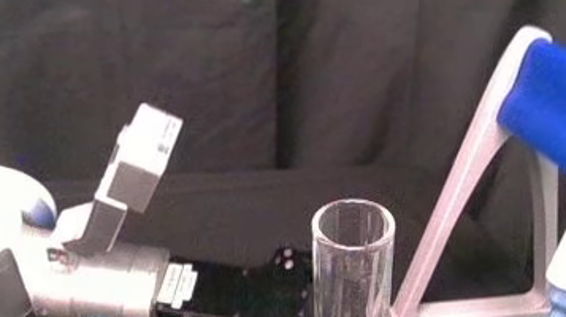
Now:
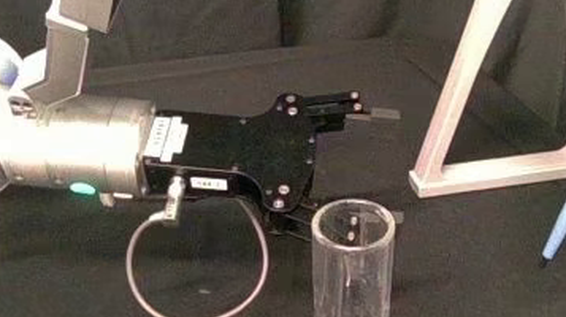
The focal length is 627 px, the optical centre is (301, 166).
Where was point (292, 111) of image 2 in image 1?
[289, 265]
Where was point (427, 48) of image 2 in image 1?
[410, 179]
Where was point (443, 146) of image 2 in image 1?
[420, 288]
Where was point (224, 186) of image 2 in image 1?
out of view
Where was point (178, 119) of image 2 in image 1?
[189, 267]
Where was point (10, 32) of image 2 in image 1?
[29, 142]
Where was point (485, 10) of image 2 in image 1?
[461, 178]
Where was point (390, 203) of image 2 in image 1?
out of view
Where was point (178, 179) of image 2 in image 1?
out of view
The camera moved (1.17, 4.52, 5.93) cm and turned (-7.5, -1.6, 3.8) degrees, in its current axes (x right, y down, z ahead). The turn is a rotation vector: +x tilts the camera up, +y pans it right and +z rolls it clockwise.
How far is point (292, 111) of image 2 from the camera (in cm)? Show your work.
Match in image 1: (289, 265)
Lens distortion: small
Corrected for the turn = (289, 265) rotated by (7.5, 1.6, -3.8) degrees = (310, 182)
Disparity in y = 182 - 111 = 71 px
Pixels from centre = 182 - 166 = 16 px
Depth = (focal length · move down - pixels from centre · move ahead) / disparity = (627 · 4.52 - 16 · 5.93) / 71 = (2834.04 - 94.88) / 71 = 2739.16 / 71 = 38.6 cm
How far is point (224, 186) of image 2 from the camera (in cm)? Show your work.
Match in image 1: out of view, so can't triangulate
Depth by eye ≈ 35.8 cm
